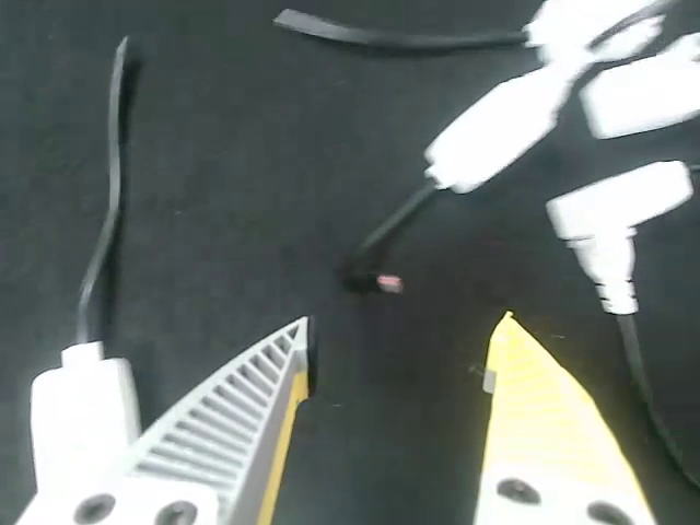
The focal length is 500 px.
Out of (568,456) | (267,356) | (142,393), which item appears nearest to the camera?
(568,456)

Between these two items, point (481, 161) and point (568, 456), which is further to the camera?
point (481, 161)

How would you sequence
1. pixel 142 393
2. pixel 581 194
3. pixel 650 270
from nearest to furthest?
pixel 142 393, pixel 581 194, pixel 650 270

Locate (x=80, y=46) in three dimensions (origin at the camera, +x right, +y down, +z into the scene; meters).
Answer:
(-0.113, -0.092, 0.219)

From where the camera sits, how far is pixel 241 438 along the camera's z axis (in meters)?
0.088

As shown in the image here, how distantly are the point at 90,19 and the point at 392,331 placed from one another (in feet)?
0.633

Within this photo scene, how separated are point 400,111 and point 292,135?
0.054m

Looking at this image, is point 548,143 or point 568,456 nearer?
point 568,456

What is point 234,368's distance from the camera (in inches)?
4.12

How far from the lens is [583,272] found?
0.781 feet

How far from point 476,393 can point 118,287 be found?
0.516 feet

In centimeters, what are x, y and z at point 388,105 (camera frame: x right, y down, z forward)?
(2.4, -7.2, 23.9)

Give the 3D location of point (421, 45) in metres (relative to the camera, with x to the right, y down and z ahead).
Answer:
(0.041, -0.104, 0.248)

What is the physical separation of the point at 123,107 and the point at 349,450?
0.571 ft

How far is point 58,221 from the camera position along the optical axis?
0.667 feet

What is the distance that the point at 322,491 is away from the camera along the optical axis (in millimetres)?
199

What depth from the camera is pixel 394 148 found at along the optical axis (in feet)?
0.770

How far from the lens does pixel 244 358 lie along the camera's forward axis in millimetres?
108

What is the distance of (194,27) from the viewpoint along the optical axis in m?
0.229

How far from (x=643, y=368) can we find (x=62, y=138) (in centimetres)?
27.9

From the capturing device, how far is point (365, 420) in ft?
0.681

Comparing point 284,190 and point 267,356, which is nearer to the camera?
point 267,356

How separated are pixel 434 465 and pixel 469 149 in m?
0.136
